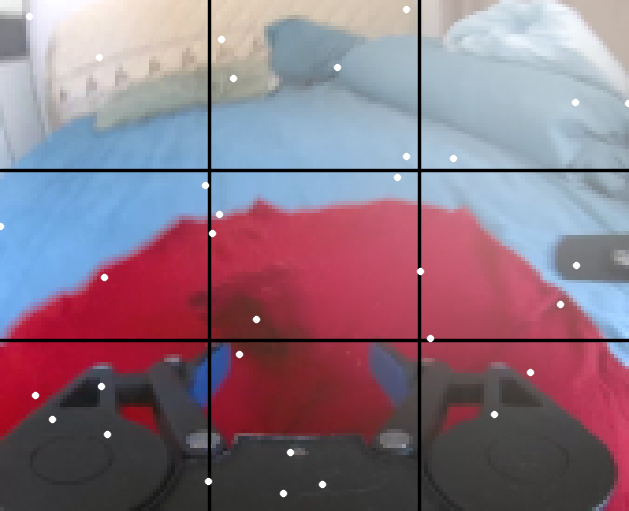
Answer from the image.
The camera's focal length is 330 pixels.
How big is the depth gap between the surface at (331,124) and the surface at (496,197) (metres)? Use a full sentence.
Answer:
Depth-wise, the surface at (331,124) exceeds the surface at (496,197) by 0.269 m.
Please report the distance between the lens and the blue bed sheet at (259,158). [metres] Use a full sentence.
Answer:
The camera sees the blue bed sheet at (259,158) at a depth of 0.480 m.
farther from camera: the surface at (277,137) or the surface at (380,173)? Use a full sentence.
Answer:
Of the surface at (277,137) and the surface at (380,173), the more remote from the camera is the surface at (277,137).
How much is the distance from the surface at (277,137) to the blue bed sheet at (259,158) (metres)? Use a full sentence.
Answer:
The actual distance between the surface at (277,137) and the blue bed sheet at (259,158) is close to 0.114 m.
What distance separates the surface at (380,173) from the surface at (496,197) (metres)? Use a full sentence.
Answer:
As the crow flies, the surface at (380,173) to the surface at (496,197) is 0.161 m.
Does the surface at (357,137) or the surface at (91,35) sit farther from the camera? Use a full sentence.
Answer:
Depth comparison of the surface at (357,137) and the surface at (91,35): the farther is the surface at (91,35).
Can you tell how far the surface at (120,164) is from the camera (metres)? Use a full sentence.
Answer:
The camera is separated from the surface at (120,164) by 0.516 m.
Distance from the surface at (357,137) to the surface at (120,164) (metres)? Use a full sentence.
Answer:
The segment joining the surface at (120,164) and the surface at (357,137) has a length of 0.443 m.
